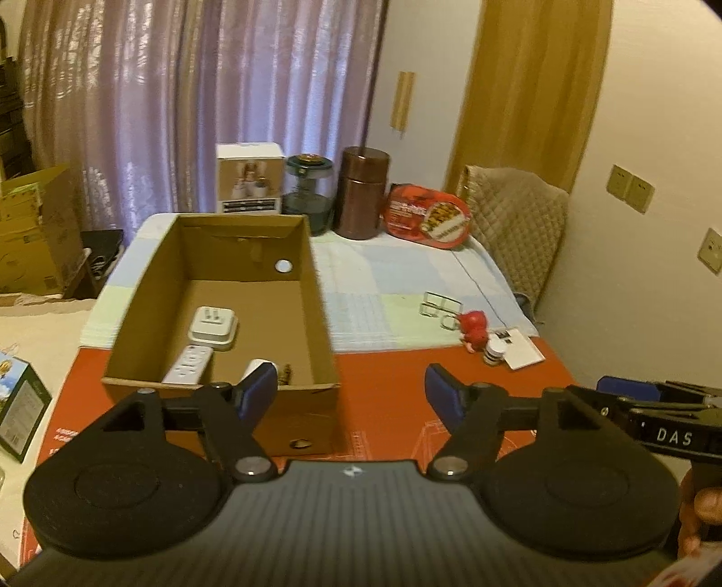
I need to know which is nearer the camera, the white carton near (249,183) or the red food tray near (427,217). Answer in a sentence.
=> Between the white carton near (249,183) and the red food tray near (427,217), the one closer to the camera is the white carton.
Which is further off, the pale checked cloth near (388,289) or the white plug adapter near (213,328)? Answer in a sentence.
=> Comparing the pale checked cloth near (388,289) with the white plug adapter near (213,328), the object at greater depth is the pale checked cloth.
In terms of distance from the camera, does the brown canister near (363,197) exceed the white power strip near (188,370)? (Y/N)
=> Y
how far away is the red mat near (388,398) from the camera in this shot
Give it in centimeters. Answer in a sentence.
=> Relative to the camera, the red mat near (388,398) sits at a depth of 42.5 centimeters.
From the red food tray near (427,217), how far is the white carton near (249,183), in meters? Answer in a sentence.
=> The actual distance between the red food tray near (427,217) and the white carton near (249,183) is close to 0.404 meters.
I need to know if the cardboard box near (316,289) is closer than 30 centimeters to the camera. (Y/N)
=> N
